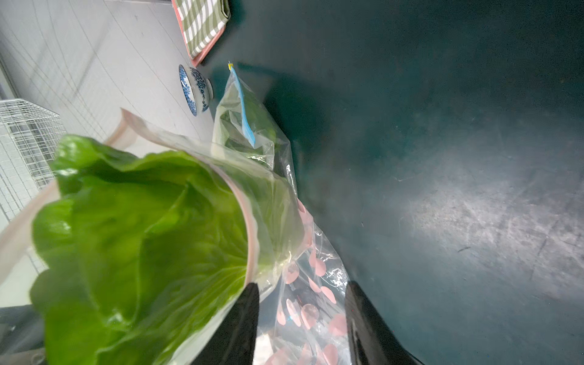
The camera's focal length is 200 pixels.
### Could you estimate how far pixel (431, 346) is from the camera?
221 millimeters.

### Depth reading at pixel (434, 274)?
192 millimeters.

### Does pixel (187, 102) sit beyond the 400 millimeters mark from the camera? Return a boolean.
True

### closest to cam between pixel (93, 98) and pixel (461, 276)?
Pixel (461, 276).

